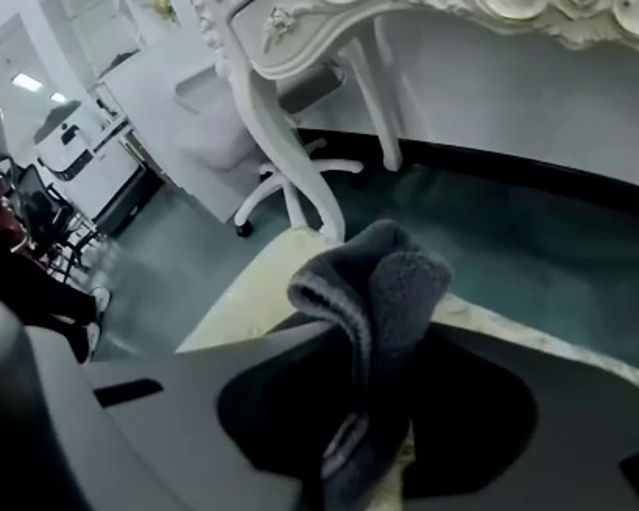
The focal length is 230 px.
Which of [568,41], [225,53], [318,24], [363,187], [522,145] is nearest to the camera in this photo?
[568,41]

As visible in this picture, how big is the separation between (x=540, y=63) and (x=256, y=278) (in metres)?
0.663

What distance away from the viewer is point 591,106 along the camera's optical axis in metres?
0.227

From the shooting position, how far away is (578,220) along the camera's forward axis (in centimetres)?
39.6

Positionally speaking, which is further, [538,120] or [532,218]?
[532,218]

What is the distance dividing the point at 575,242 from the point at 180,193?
6.787 feet

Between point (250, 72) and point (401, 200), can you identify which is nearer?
point (250, 72)

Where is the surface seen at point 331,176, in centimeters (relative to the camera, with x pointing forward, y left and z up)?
(95.1, -4.1, 32.6)

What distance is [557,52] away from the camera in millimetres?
205

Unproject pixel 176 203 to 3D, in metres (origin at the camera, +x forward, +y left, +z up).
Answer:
(1.526, 0.971, 0.310)

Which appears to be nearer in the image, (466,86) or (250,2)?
(250,2)

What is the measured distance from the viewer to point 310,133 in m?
1.039

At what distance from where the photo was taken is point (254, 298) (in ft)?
0.594

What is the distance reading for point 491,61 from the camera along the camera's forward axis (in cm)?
32.9

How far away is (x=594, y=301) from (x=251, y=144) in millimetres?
878

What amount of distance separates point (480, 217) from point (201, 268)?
1.086 meters

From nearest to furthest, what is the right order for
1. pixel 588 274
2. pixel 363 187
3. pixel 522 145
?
pixel 588 274 < pixel 522 145 < pixel 363 187

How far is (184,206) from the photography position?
1436 millimetres

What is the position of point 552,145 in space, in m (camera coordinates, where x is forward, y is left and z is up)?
(0.374, -0.596, 0.266)

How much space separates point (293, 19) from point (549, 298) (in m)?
0.694

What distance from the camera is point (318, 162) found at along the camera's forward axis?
84.9 cm

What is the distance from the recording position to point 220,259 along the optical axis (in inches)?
39.41

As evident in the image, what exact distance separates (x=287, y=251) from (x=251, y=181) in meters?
0.991
